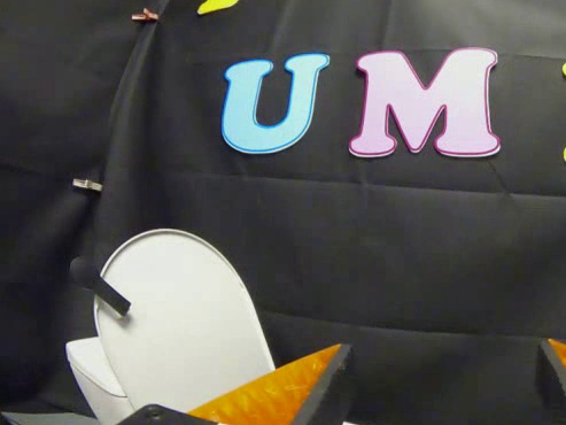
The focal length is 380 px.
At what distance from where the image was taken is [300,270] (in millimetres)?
939

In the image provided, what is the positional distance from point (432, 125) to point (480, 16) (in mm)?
384

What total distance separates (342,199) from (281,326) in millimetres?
414

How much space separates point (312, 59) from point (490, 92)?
0.50m

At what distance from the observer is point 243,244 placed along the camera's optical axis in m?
1.02

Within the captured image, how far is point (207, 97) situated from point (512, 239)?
991 millimetres

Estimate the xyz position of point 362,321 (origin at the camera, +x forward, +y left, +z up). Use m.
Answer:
(0.858, -0.172, -0.297)

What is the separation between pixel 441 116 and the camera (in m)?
0.80

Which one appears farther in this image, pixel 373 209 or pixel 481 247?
pixel 373 209

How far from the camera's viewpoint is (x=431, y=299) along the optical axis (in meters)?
0.78

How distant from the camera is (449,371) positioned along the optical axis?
2.468ft

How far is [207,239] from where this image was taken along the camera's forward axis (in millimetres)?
1086

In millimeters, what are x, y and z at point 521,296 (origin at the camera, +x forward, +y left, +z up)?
(682, -502, -225)

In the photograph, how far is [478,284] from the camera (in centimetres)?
73.2

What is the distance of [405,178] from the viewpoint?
0.82 metres

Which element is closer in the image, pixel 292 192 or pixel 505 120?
pixel 505 120

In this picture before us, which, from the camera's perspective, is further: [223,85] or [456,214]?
[223,85]
